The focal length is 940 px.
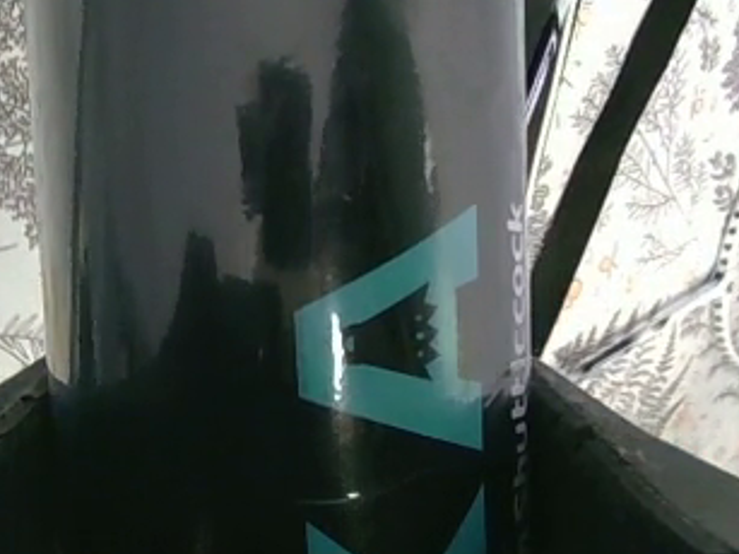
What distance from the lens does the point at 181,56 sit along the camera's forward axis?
0.311 feet

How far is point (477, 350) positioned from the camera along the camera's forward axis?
10.9 cm

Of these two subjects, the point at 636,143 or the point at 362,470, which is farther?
the point at 636,143

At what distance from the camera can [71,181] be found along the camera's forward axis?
10.3 centimetres

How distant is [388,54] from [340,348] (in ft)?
0.102

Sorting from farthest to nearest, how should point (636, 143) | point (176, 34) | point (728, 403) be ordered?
point (728, 403) → point (636, 143) → point (176, 34)

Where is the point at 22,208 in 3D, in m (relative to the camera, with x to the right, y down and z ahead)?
(-0.105, -0.021, 0.277)

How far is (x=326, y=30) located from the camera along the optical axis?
0.313ft

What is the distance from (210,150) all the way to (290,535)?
0.042m

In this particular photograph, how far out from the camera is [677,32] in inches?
17.49

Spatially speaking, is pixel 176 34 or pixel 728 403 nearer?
pixel 176 34

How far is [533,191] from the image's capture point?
0.435 meters

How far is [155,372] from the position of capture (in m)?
0.100

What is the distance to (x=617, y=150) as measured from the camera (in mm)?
442

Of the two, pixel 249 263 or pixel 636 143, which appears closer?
pixel 249 263

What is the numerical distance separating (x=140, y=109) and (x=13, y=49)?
0.608ft

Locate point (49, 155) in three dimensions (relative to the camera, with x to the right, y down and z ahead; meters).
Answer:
(-0.037, -0.014, 0.106)

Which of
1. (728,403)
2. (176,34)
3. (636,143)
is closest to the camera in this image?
(176,34)

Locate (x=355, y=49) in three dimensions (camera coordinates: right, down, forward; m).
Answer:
(-0.002, -0.024, 0.097)

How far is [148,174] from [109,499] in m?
0.037

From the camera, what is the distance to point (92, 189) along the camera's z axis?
10.1 centimetres
